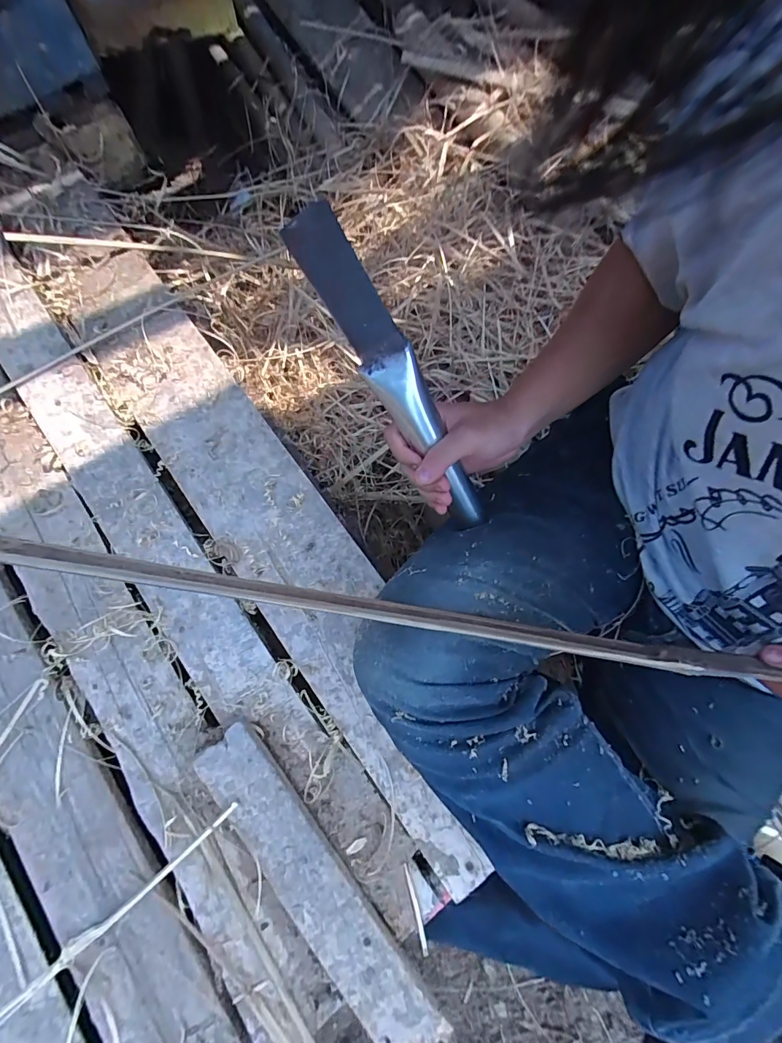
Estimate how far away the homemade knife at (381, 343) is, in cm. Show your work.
Edges: (299, 212), (480, 523)
Real size across the view ≈ 27.4 cm
Size in the image = √((480 − 299)² + (523 − 212)²) = 360 px
Focal length ≈ 420 px
Distance = focal length × real size ÷ size in the image = 420 × 27.4 ÷ 360 = 32.0 cm
